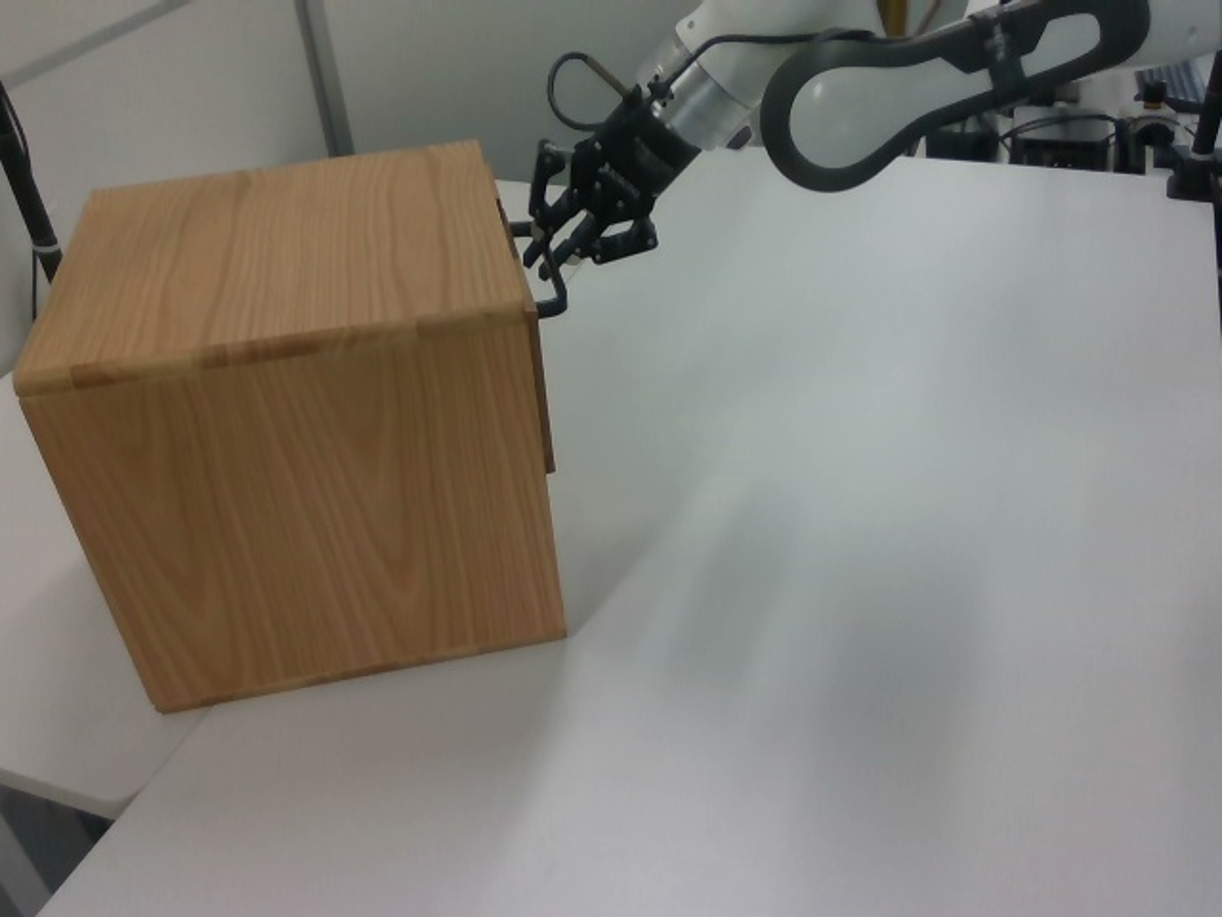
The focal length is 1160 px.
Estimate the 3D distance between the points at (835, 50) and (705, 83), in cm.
12.0
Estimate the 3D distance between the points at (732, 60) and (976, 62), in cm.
18.5
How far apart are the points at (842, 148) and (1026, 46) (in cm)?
13.3
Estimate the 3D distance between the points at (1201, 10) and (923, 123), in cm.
19.7
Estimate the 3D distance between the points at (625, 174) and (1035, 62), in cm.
31.6
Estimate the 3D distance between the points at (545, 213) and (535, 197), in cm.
1.9
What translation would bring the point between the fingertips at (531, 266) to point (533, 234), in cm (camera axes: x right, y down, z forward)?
0.3, -2.4, -2.4
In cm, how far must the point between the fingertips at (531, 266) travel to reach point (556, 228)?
5.1
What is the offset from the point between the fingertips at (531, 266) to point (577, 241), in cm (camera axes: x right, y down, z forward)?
4.1, -1.7, -2.8
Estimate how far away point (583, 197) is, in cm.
96.5
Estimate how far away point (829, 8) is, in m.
0.855
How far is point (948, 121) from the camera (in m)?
0.794
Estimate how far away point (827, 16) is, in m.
0.860
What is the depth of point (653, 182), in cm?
94.0
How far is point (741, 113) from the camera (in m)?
0.908
